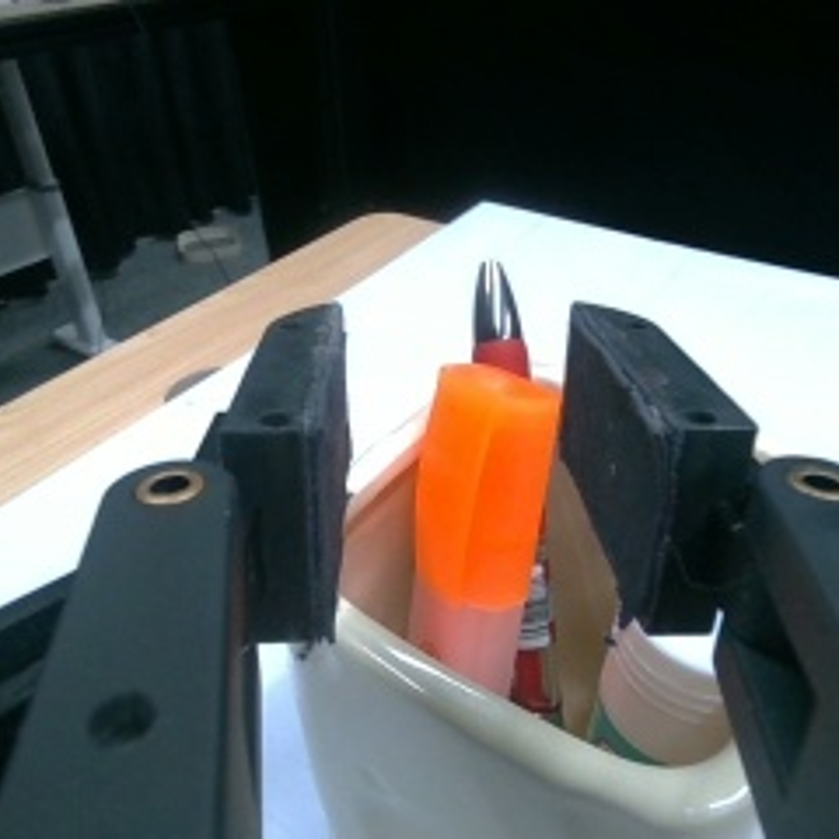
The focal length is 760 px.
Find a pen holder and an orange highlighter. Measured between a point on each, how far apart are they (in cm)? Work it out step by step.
Pen holder: at (438, 763), depth ≈ 10.4 cm
Orange highlighter: at (484, 463), depth ≈ 12.8 cm
Offset in the image plane ≈ 4.1 cm
Depth offset = 12.8 - 10.4 = 2.4 cm
Distance = √(offset in the image plane² + depth offset²) = √(4.1² + 2.4²) = 4.8 cm
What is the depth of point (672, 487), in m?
0.081
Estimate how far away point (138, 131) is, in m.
2.012
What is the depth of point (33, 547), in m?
0.277
